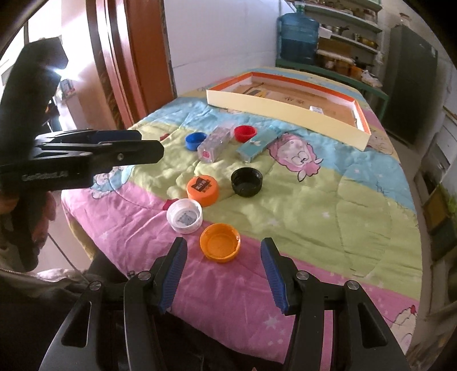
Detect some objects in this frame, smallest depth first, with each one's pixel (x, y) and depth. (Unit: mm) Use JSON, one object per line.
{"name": "orange bottle cap", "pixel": [220, 243], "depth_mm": 136}
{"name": "white bottle cap", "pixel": [184, 216], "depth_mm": 151}
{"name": "orange bottle cap", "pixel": [204, 189], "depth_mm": 160}
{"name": "clear plastic box", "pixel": [208, 151], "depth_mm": 194}
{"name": "light blue box", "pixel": [248, 151], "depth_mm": 198}
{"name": "shallow cardboard box", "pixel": [222, 95], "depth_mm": 282}

